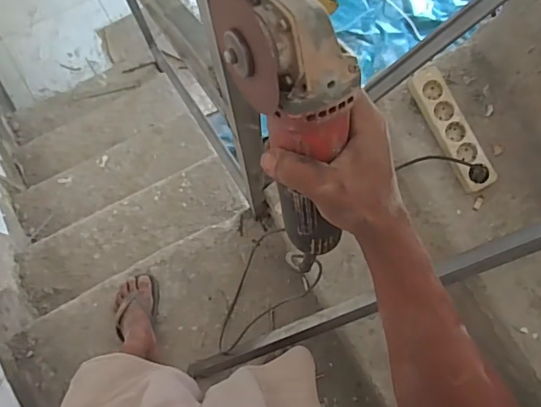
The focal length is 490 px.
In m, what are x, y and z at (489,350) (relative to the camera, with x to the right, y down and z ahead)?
(0.461, 0.309, 0.985)

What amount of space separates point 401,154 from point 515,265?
11.90 inches

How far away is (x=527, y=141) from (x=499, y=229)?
0.178 m

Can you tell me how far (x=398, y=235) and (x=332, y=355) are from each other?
0.985 m

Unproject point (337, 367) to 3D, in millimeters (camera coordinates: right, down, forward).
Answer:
(179, 435, 1285)

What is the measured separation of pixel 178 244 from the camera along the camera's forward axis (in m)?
1.399

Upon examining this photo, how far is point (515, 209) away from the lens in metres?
0.919

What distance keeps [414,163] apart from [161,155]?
1.264 metres

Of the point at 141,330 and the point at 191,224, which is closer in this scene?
the point at 141,330

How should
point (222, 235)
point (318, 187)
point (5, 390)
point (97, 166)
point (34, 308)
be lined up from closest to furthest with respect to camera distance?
point (318, 187)
point (5, 390)
point (222, 235)
point (34, 308)
point (97, 166)

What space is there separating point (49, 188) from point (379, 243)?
1855 mm

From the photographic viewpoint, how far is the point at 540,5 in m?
0.732

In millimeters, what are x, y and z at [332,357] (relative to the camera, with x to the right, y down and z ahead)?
(167, 409, 1288)

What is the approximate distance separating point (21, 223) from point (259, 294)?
3.460 feet

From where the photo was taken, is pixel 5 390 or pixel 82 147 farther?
pixel 82 147

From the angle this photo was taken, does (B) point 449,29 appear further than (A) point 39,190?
No

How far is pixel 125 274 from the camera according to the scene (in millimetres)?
1409

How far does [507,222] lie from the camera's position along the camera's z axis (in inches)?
36.12

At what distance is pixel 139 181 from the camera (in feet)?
6.329

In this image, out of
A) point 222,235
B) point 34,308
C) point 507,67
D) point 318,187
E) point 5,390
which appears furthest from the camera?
point 34,308

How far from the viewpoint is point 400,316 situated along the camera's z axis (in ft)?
1.259

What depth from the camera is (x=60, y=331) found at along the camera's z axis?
1.372 metres

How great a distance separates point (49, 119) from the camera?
2.436 metres
